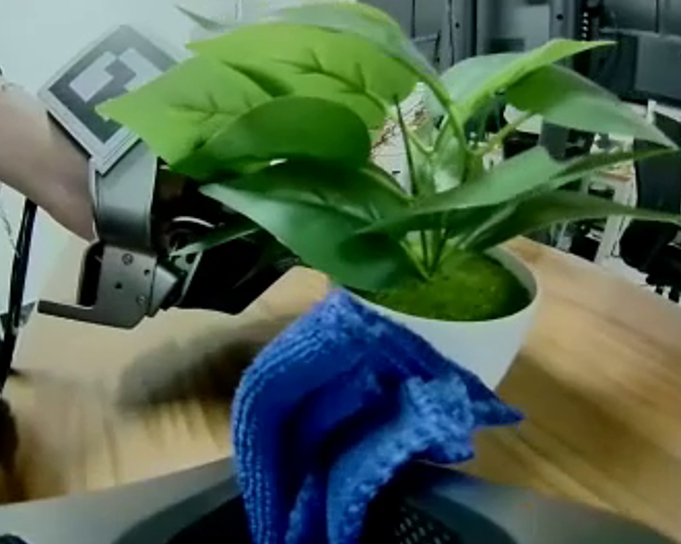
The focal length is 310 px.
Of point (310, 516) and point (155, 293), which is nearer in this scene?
point (310, 516)

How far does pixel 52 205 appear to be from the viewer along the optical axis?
13.3cm

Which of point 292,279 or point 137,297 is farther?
point 292,279

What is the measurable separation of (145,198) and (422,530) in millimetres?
158

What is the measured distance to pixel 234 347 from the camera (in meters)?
0.221

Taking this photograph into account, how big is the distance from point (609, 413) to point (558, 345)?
70 mm

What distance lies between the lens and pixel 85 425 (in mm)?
145

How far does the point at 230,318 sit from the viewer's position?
25.4 cm

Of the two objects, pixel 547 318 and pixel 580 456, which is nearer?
pixel 580 456

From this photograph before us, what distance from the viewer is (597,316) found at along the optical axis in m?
0.246

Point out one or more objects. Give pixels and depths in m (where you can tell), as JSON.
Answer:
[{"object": "blue cloth", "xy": [331, 406], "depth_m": 0.075}, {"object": "flower pot", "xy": [496, 334]}]

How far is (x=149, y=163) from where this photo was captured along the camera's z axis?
12.1 centimetres

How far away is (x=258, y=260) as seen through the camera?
0.637ft

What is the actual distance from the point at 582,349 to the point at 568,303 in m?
0.075

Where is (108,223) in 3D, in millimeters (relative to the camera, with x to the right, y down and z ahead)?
(-106, -24, 123)

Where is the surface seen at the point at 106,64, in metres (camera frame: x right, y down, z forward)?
(-0.111, -0.104, 0.115)

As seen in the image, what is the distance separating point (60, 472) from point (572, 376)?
330 mm

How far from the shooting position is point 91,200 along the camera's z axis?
0.384 feet
